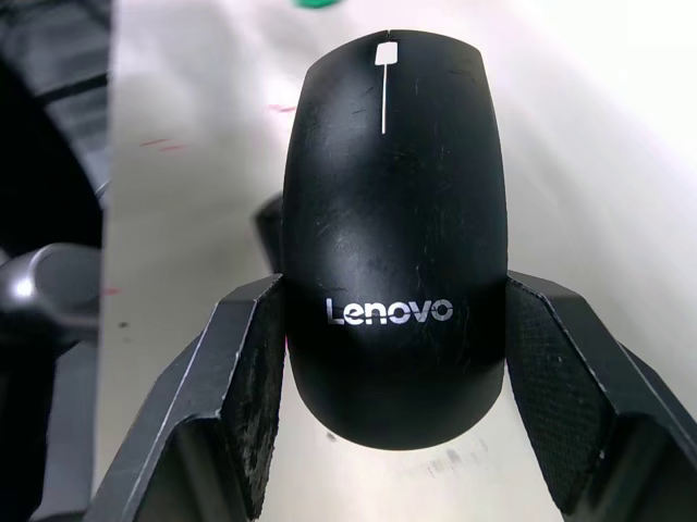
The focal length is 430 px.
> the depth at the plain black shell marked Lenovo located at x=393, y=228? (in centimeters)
8.5 cm.
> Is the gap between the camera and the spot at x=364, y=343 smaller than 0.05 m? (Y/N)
N.
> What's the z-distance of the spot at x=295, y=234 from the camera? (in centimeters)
9.4 cm.
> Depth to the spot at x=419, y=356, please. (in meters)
0.081 m.
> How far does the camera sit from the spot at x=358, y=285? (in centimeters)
8.4 cm.
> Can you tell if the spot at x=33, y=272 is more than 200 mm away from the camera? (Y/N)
Y.
